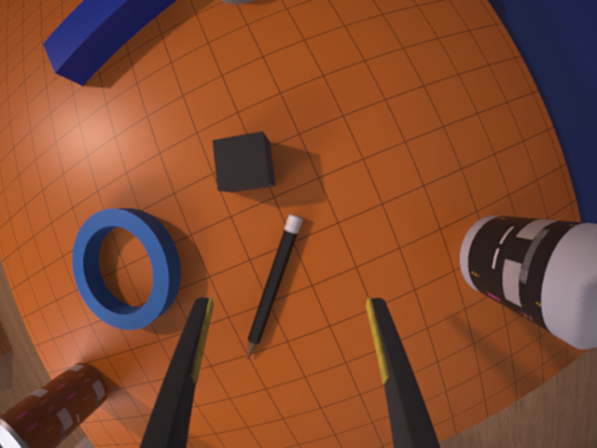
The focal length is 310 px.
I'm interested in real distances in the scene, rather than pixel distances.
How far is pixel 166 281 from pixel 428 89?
10.31 inches

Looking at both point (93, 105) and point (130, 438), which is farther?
point (130, 438)

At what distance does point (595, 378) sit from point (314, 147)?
2003 millimetres

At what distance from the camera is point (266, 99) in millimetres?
237

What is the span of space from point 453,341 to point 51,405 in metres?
0.36

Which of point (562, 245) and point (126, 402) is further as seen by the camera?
point (126, 402)

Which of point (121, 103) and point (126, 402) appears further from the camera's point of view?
point (126, 402)

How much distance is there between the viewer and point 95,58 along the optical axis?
0.744 feet

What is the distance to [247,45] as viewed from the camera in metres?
0.23

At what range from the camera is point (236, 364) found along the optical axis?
25.3 centimetres

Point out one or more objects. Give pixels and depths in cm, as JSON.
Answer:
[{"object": "can", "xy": [52, 410], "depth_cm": 18.1}, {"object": "cube", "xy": [243, 162], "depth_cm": 20.5}, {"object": "pencil", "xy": [273, 282], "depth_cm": 23.6}, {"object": "block", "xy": [97, 35], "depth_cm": 20.4}, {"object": "bottle", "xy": [575, 281], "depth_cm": 10.6}]

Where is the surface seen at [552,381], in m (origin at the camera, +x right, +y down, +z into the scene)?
(1.229, 0.754, 1.029)

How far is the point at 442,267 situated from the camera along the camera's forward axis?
0.24 m

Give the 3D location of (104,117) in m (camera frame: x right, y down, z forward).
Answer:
(-0.182, -0.101, 0.245)

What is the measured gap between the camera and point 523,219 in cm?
17.9

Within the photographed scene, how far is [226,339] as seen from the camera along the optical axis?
0.825ft

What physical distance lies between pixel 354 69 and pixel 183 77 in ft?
0.48

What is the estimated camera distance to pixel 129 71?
0.792ft
